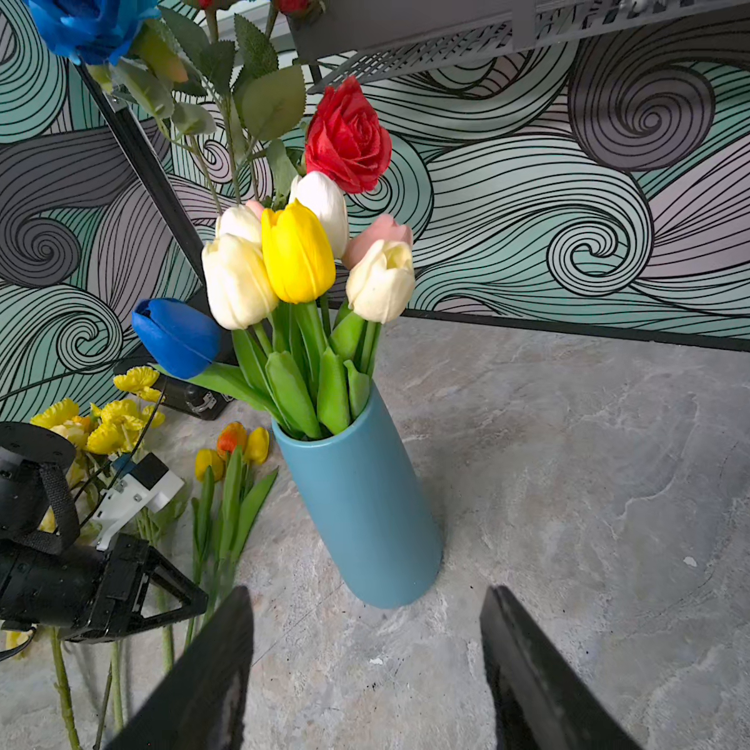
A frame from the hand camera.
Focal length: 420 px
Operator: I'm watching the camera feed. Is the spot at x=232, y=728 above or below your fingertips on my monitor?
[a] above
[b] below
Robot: b
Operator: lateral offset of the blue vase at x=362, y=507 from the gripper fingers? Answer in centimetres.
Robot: 0.2 centimetres to the left
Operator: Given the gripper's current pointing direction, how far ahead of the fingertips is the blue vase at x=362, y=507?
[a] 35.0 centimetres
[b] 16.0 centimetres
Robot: b
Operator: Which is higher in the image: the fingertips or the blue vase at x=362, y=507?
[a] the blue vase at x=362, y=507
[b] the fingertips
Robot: a
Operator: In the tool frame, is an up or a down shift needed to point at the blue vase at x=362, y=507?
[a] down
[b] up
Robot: a
